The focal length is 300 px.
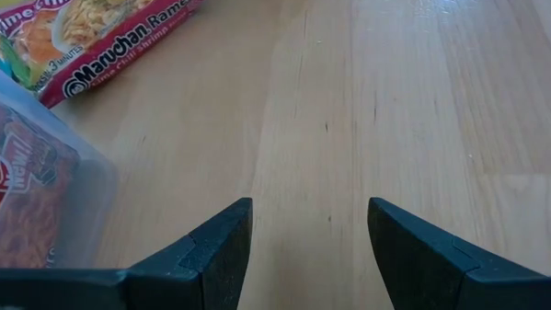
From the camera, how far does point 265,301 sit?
11.7 cm

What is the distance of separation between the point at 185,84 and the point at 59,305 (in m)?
0.168

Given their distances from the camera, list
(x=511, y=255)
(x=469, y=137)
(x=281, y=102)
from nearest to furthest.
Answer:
(x=511, y=255), (x=469, y=137), (x=281, y=102)

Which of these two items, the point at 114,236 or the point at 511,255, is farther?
the point at 114,236

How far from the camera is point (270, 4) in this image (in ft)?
0.683

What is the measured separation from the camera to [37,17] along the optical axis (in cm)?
19.2

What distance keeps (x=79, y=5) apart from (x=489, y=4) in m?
0.249

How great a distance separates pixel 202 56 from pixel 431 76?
139 mm

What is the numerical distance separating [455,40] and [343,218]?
0.114 meters

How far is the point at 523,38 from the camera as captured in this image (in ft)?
0.478

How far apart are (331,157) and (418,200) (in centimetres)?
4.2

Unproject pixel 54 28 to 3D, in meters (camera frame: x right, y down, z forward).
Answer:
(-0.141, -0.080, 0.191)

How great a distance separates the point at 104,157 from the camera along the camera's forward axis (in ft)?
0.574

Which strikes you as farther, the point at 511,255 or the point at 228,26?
the point at 228,26

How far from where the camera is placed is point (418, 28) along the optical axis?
0.543 feet

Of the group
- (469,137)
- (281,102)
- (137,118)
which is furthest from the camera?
(137,118)

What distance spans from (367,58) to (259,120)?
69 millimetres

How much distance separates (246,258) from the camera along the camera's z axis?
95mm

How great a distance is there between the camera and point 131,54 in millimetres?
207

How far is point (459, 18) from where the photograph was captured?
162 mm

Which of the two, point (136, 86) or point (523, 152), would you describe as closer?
point (523, 152)

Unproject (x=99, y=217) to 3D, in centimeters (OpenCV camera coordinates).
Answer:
(-9.2, 3.3, 15.6)

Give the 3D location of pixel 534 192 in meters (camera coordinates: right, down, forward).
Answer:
(0.101, 0.015, 0.112)
